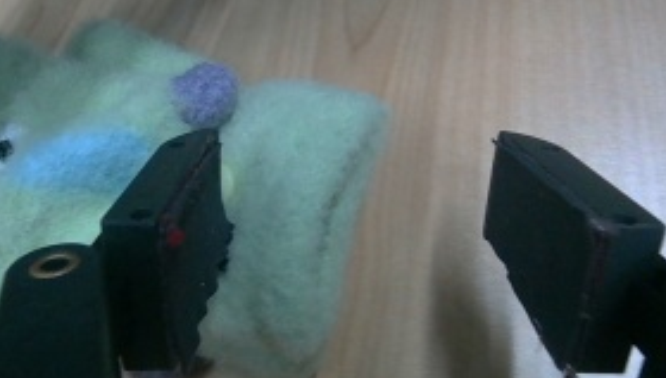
**For the spot at [39, 246] and the spot at [407, 227], which is farther from the camera?
(a) the spot at [39, 246]
(b) the spot at [407, 227]**
(b)

**For the spot at [205, 348] and the spot at [165, 5], which is farther from the camera?
(a) the spot at [165, 5]
(b) the spot at [205, 348]**
(a)

**For the spot at [303, 369] and the spot at [384, 160], which is farther from the camera?
(a) the spot at [384, 160]
(b) the spot at [303, 369]**
(a)

**Checking: how far is the spot at [343, 286] from my camera right now?
(a) 12.6 centimetres
(b) 6.0 centimetres**
(a)

**How much distance lies between the spot at [343, 286] and the spot at [407, 227], point to point?**
2.2 centimetres

